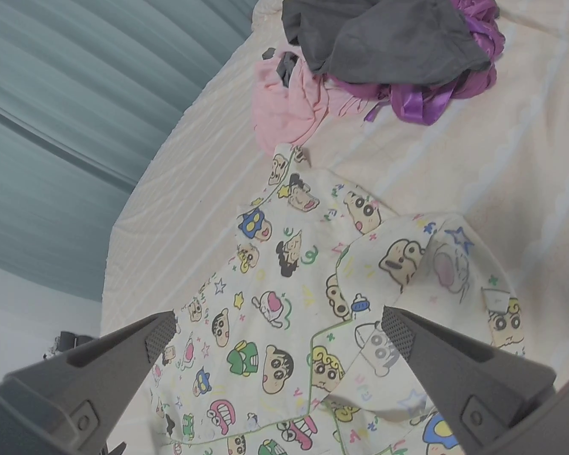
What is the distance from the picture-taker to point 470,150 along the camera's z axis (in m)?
0.175

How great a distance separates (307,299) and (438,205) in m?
0.159

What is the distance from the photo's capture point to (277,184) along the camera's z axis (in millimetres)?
328

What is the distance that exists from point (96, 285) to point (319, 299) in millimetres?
2459

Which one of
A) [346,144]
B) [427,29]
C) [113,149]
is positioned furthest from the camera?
[113,149]

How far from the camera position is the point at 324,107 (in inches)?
12.40

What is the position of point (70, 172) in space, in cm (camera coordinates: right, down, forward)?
(-143.1, -33.2, 105.6)

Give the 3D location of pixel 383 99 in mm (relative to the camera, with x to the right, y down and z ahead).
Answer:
(136, -167, 251)

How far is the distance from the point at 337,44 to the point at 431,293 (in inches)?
10.86

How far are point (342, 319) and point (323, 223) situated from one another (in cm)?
10.2

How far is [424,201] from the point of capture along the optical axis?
0.195 metres

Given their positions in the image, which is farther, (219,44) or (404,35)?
(219,44)

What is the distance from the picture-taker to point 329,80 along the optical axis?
32.2 centimetres

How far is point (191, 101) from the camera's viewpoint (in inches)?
45.90

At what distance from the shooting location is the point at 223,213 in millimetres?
407

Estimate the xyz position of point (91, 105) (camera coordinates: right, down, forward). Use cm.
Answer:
(-114.1, -69.7, 89.4)

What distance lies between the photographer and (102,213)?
134.4cm

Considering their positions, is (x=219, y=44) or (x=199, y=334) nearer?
(x=199, y=334)

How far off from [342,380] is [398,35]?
353 mm

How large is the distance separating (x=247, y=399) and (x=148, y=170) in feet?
3.890

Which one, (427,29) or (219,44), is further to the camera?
(219,44)

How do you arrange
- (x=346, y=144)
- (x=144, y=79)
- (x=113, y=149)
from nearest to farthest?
1. (x=346, y=144)
2. (x=144, y=79)
3. (x=113, y=149)

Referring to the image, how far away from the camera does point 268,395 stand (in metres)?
0.221
